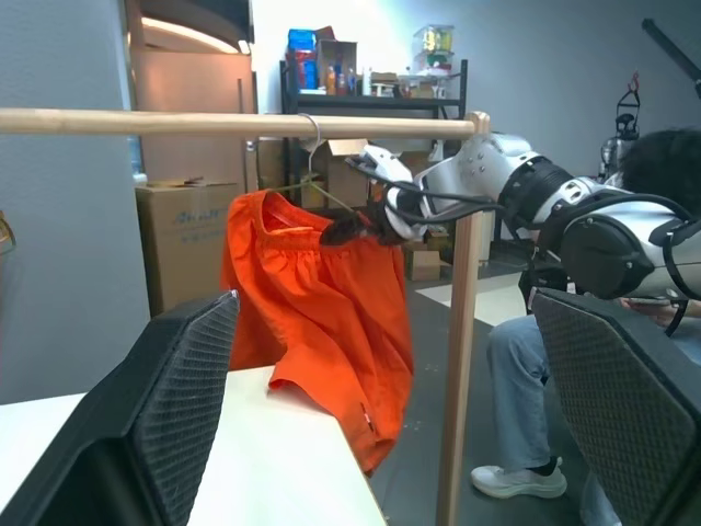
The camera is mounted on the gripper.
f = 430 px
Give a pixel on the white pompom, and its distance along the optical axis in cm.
No white pompom in this image.

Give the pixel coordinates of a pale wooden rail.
[164, 119]

